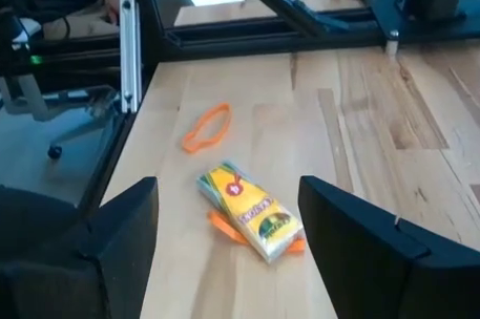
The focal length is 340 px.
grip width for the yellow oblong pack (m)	0.038
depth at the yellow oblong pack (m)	0.270
